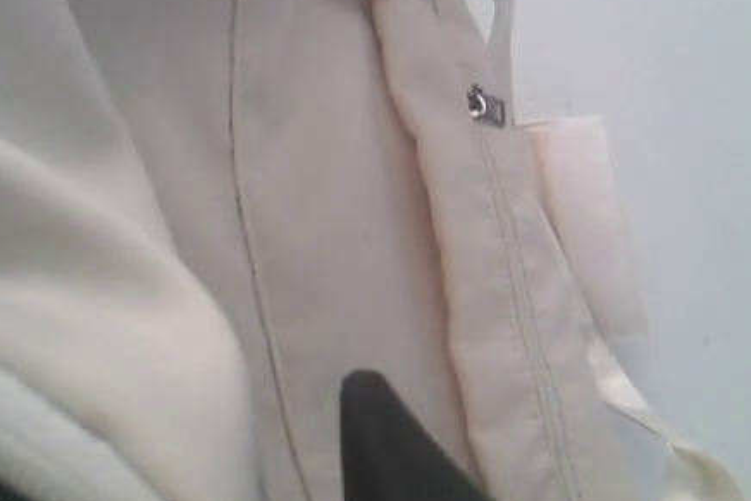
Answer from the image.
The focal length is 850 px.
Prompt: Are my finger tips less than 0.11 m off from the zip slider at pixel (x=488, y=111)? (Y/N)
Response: N

